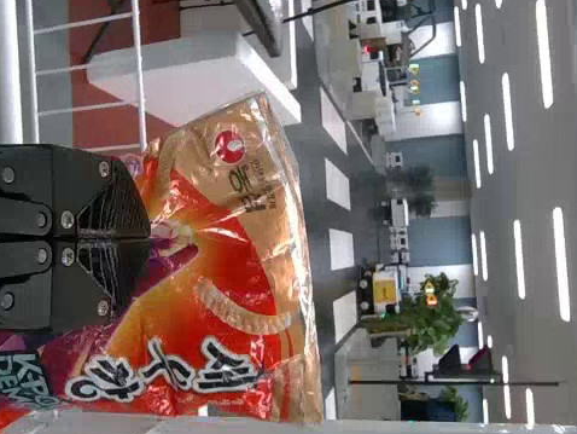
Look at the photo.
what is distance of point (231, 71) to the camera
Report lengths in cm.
Around 176.5 centimeters.
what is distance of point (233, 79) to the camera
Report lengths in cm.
Around 182.9 centimeters.
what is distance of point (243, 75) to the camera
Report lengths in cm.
Around 180.8 centimeters.
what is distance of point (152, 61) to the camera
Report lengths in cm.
Around 173.1 centimeters.
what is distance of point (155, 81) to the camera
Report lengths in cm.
Around 182.2 centimeters.
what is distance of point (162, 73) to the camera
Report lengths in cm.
Around 175.1 centimeters.
